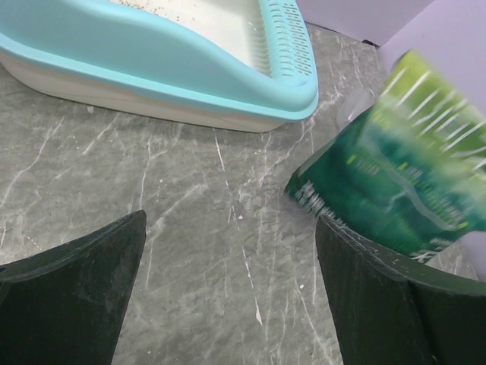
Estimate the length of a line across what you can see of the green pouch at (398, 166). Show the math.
True span: about 16.7 cm
Edge pixels: (351, 122), (468, 231)
Span in pixels = sqrt((468 - 351)^2 + (231 - 122)^2) = 160 px
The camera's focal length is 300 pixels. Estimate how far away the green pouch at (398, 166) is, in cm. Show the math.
Distance from the camera = focal length * true span / span in pixels = 300 * 16.7 / 160 = 31.3 cm
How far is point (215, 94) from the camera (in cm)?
38.3
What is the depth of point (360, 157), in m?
0.332
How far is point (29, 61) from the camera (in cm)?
29.4
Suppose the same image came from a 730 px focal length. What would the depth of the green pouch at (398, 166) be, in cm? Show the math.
Distance from the camera = focal length * true span / span in pixels = 730 * 16.7 / 160 = 76.2 cm
